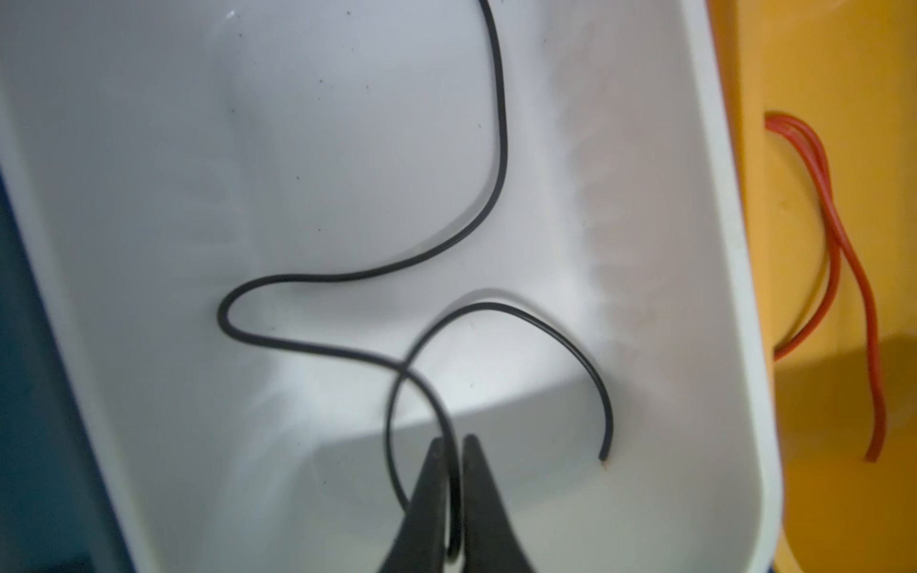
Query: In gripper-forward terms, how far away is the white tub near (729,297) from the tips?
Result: 0.9 cm
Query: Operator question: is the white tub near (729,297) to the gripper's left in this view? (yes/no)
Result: No
